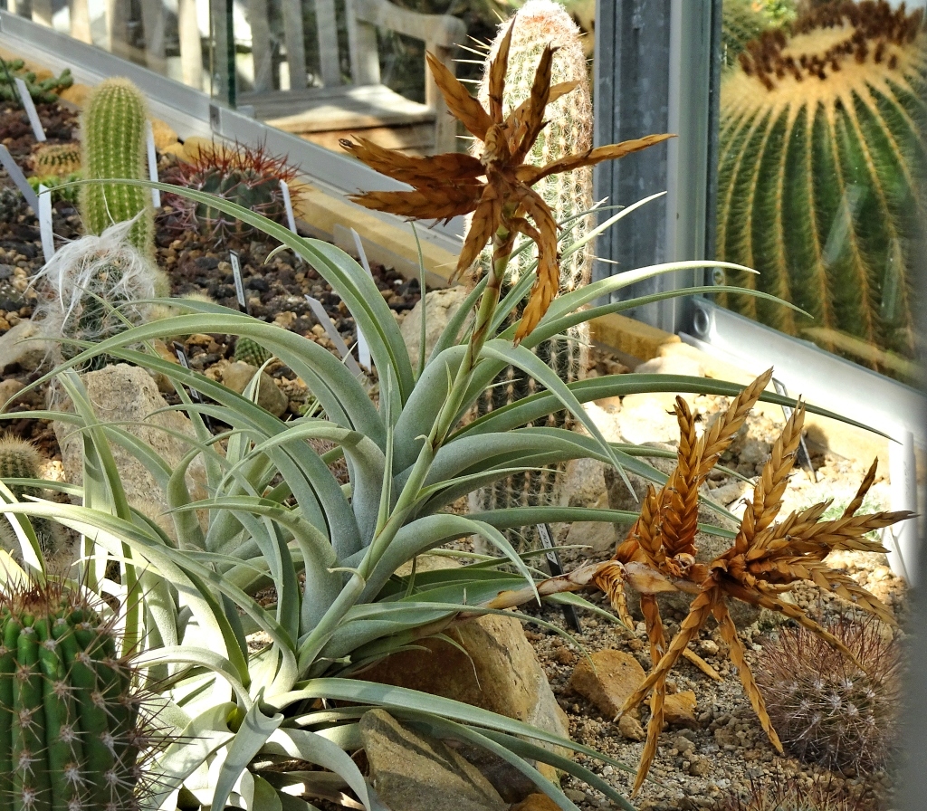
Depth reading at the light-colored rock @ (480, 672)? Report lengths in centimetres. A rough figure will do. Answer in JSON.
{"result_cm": 122}
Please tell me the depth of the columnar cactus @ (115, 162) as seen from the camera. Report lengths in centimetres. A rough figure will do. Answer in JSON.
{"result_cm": 220}
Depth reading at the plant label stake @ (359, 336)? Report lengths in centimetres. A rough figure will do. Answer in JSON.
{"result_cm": 167}
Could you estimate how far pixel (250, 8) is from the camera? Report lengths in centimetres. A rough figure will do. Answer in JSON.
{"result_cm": 283}
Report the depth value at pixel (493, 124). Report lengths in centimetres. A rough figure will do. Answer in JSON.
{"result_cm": 88}
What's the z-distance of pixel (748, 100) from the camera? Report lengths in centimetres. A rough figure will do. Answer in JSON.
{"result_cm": 200}
